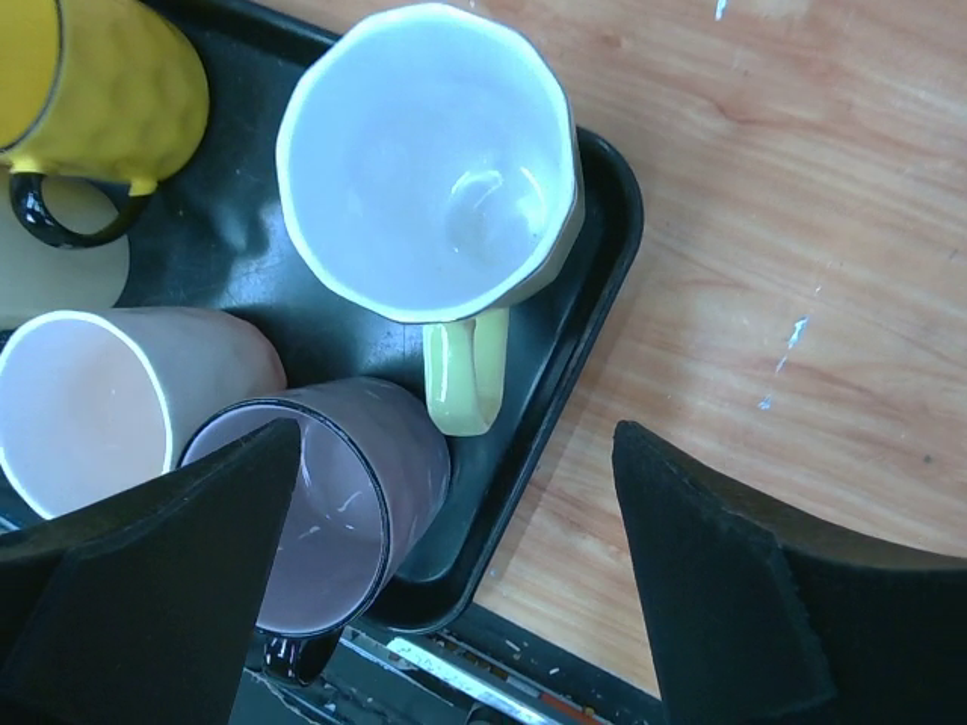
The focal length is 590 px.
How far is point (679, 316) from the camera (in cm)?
25.0
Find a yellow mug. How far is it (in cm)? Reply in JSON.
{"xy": [101, 79], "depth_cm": 23.0}
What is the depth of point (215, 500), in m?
0.103
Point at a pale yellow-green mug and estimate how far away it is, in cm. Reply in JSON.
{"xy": [428, 162], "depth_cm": 21.3}
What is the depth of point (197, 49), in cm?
29.0
